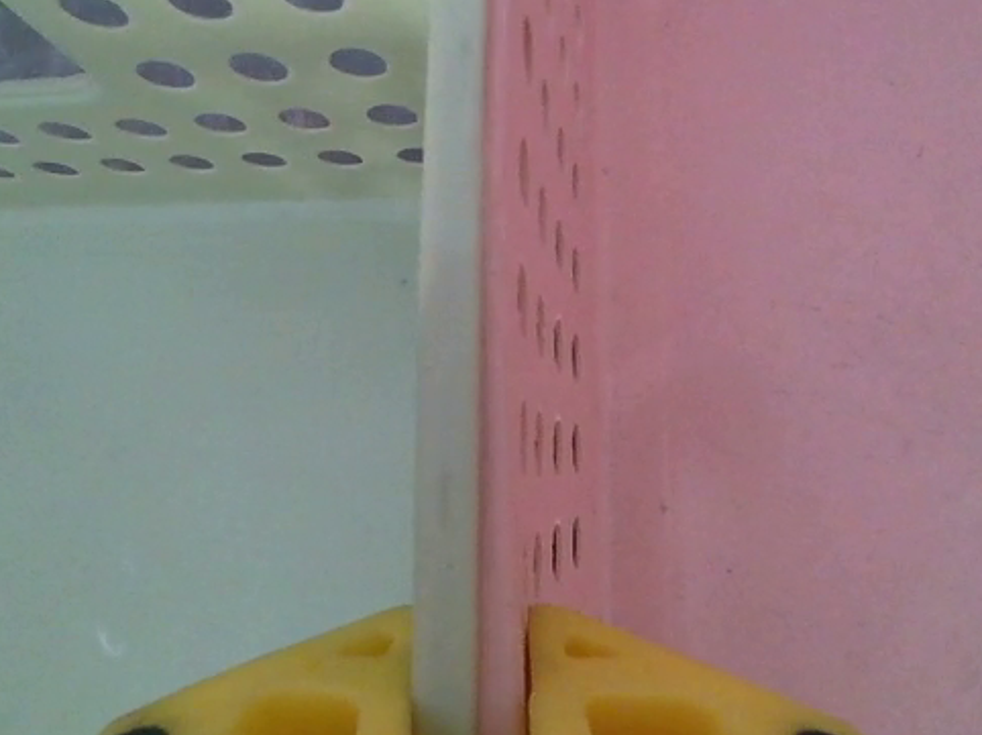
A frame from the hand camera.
Along the image's horizontal axis, which side of the jaws does the yellow basket at (127, 373) fall on? left
If the gripper moves 200 mm forward, will its fingertips undershoot the yellow basket at (127, 373)? no
Relative to the gripper, is the pink basket at (838, 269) positioned on the left or the right in this image? right
Which vertical direction, in this photo, should the gripper move to close the distance between itself and the pink basket at (838, 269)? up
